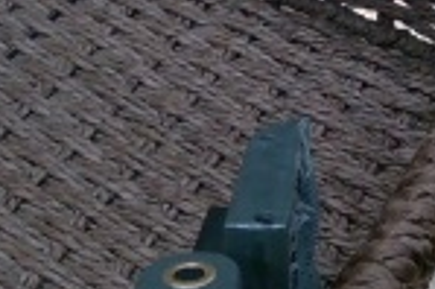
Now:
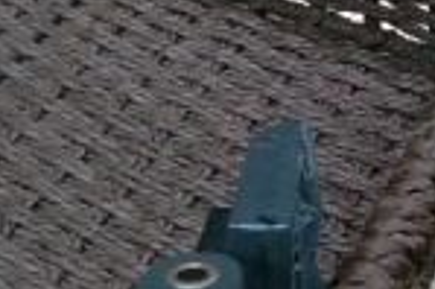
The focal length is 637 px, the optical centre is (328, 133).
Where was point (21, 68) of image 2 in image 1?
[35, 45]
